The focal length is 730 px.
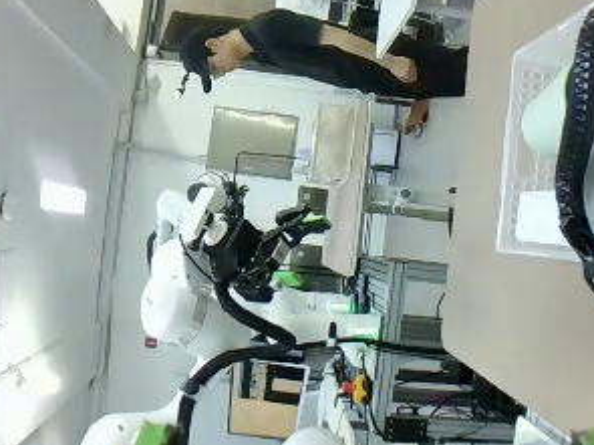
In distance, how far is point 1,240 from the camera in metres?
4.68

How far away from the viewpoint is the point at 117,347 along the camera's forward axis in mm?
6640

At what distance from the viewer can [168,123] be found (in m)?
6.45

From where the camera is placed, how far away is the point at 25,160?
5.04 metres

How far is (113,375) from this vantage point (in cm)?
665.2

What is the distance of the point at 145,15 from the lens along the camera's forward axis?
230.23 inches

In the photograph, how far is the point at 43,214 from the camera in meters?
5.34

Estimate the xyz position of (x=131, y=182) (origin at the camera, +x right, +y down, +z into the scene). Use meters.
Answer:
(-1.497, -0.365, 6.540)

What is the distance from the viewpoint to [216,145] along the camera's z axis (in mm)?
6346

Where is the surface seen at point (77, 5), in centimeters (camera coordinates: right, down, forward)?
(-186.3, -183.5, 585.6)

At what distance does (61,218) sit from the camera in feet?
18.64

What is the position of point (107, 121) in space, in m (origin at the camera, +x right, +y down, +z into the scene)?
(-1.745, -0.925, 6.578)
